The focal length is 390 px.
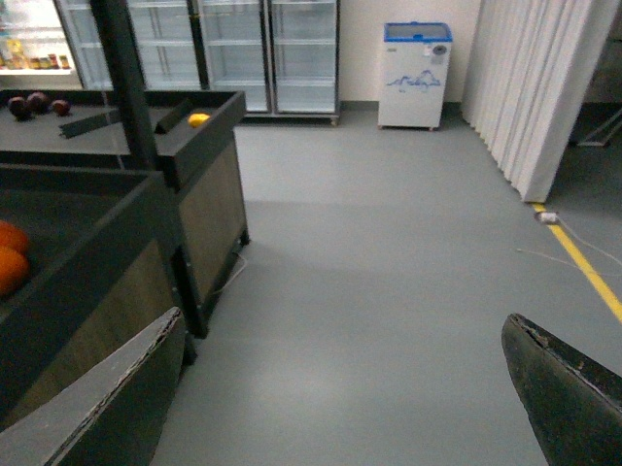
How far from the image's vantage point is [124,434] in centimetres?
7.4

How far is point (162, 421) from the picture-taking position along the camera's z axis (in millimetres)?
88

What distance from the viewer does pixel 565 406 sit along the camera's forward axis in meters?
0.078

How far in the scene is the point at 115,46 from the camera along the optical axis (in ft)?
2.633

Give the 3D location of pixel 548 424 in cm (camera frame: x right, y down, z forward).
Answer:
(5.1, 4.0, 8.3)

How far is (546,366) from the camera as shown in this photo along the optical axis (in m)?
0.082

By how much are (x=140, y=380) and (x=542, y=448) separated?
88 millimetres

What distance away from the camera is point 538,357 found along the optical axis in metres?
0.084

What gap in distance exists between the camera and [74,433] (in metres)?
0.061

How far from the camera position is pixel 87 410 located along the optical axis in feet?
0.213

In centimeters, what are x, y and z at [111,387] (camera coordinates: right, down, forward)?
(-3.6, 2.7, 7.0)

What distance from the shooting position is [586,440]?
73 mm

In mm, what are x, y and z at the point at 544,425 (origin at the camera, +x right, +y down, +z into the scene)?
(51, 41, 84)
